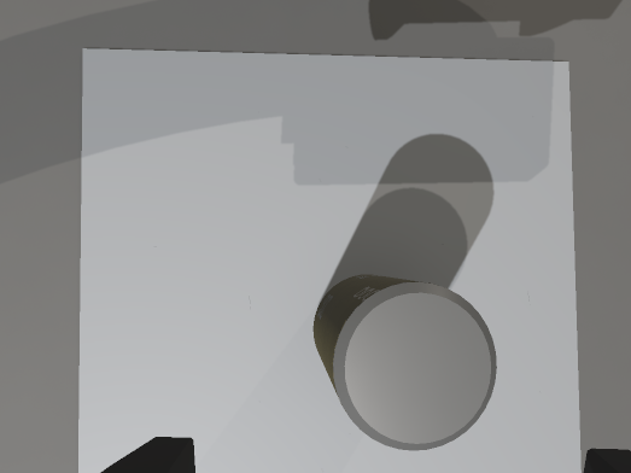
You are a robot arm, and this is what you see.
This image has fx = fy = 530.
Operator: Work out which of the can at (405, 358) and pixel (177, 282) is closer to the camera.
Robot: the can at (405, 358)
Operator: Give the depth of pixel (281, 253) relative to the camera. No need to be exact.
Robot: ~0.32m
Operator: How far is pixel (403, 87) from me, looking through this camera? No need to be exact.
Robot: ~0.33m
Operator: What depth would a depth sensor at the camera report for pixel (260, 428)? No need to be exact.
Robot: ~0.32m
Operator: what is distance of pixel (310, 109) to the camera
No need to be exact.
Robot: ~0.33m
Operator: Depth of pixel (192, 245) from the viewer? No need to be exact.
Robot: ~0.32m
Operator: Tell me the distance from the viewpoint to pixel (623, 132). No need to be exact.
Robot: ~0.35m
